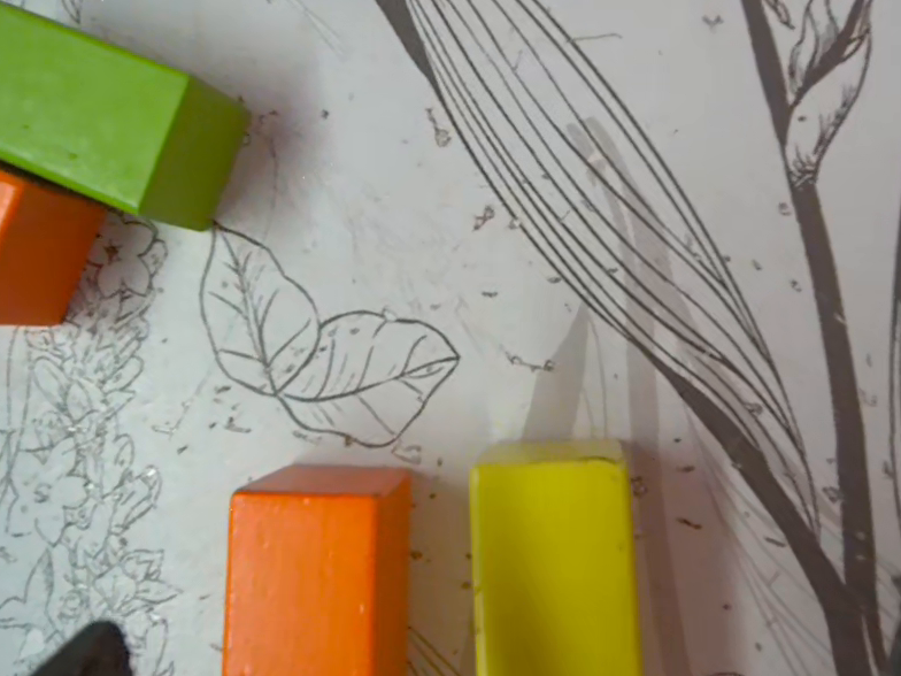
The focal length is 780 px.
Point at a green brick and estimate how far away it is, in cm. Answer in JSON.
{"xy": [21, 87], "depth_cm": 16.3}
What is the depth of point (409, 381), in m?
0.177
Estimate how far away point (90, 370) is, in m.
0.185
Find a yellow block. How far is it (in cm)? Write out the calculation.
Location: (549, 494)
Edge pixels: (476, 647), (639, 636)
Size in the image = √((639 − 476)² + (647 − 636)²) = 163 px
Physical size ≈ 2.9 cm
Distance = focal length × physical size / size in the image = 780 × 2.9 / 163 = 13.9 cm
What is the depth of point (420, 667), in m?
0.169
